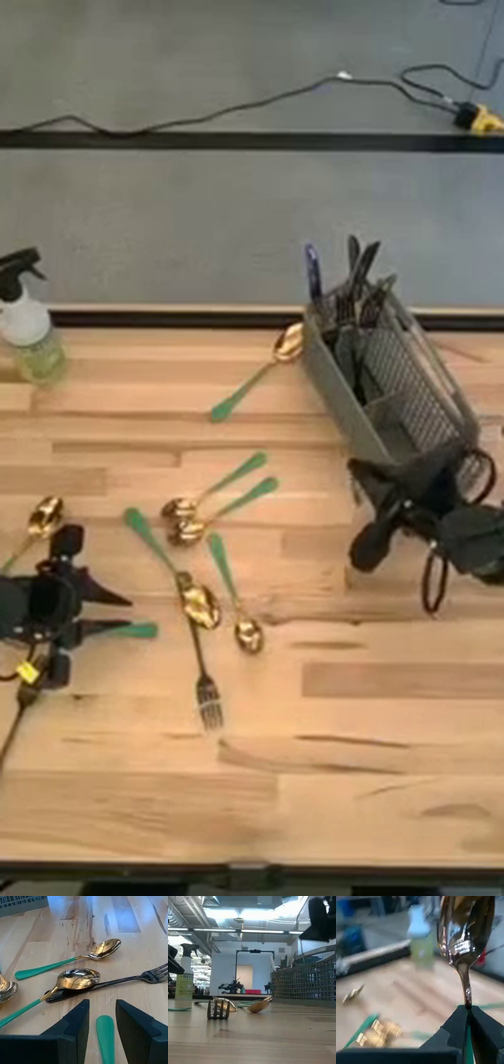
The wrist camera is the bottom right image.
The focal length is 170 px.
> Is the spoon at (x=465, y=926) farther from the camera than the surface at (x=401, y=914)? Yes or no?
No.
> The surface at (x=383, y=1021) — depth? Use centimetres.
Roughly 39.4cm.
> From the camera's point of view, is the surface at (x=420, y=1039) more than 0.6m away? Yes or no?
No.
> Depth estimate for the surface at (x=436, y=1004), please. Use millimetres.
Roughly 414mm.
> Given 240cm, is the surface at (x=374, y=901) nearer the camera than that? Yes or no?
No.
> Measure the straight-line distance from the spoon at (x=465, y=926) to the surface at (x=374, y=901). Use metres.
Roughly 5.441m.
